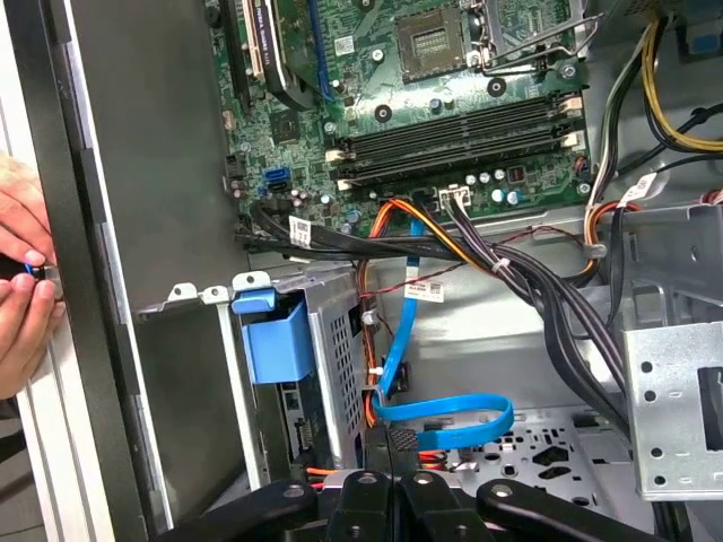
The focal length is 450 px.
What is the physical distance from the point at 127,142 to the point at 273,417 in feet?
0.485

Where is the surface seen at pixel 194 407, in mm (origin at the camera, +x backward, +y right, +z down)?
(-254, -93, 75)

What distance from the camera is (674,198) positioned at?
0.910 feet

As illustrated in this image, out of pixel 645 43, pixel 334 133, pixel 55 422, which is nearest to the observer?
pixel 645 43

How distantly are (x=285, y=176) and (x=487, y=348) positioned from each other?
0.190 m

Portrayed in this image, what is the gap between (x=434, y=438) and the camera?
0.166m

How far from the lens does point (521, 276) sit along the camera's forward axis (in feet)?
0.790

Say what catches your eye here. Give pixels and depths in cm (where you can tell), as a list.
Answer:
- looped blue flat cable [450,408]
- motherboard [452,113]: 29.5 cm

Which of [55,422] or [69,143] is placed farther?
[55,422]

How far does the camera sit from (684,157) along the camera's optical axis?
27.1 centimetres

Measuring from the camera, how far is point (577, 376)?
19.3 cm

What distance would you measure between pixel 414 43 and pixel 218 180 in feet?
0.532

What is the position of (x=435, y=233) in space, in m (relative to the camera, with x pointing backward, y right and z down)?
(-0.255, 0.044, -0.024)

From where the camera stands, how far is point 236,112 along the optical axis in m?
0.332

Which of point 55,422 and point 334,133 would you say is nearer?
point 334,133

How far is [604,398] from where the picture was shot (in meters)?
0.188

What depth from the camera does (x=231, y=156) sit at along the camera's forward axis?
0.328 metres

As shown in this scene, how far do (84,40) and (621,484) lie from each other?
0.332 metres
